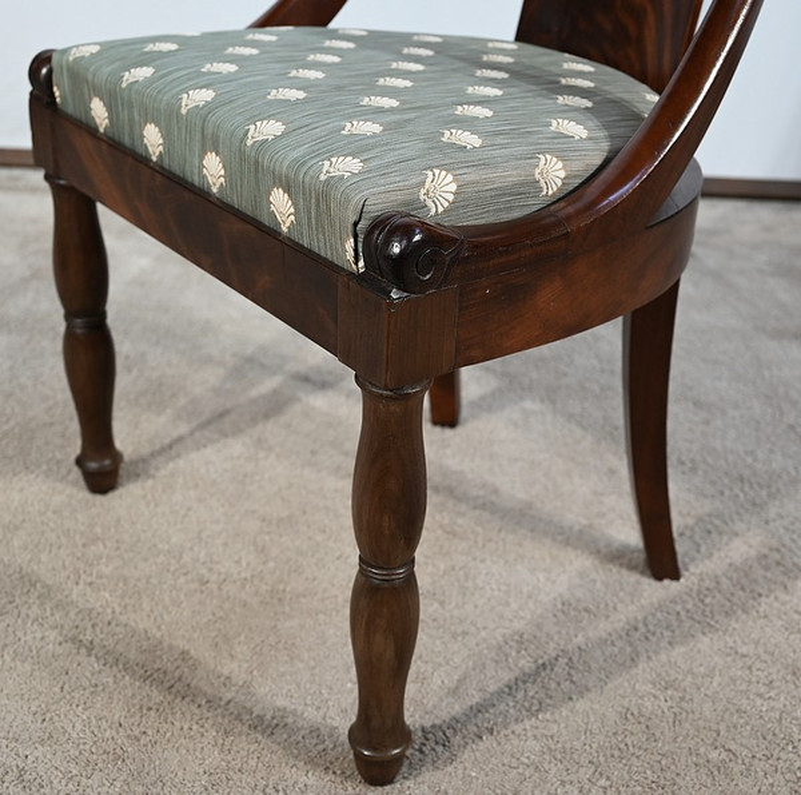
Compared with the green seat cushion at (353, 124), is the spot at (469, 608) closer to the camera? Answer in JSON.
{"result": false}
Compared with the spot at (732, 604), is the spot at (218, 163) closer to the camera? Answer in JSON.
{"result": true}
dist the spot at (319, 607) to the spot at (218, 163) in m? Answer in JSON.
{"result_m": 0.46}
